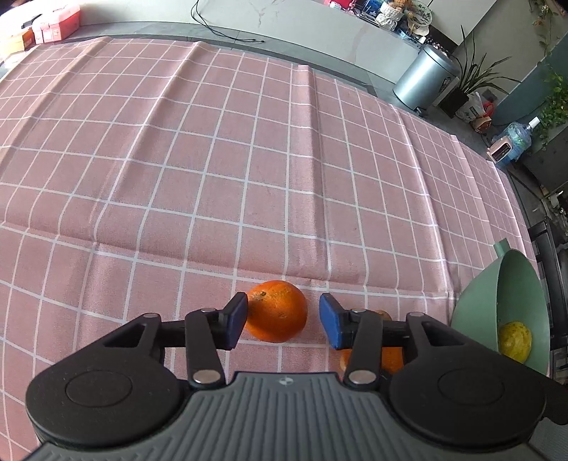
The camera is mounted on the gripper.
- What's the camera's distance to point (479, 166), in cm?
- Around 45.4 centimetres.
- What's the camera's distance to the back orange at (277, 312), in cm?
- Around 14.1 centimetres.
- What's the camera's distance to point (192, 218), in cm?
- Around 20.3 centimetres.
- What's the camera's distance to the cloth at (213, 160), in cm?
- Around 23.4 centimetres.
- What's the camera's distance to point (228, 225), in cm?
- Around 21.1 centimetres.
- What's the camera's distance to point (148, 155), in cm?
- Around 21.4 centimetres.
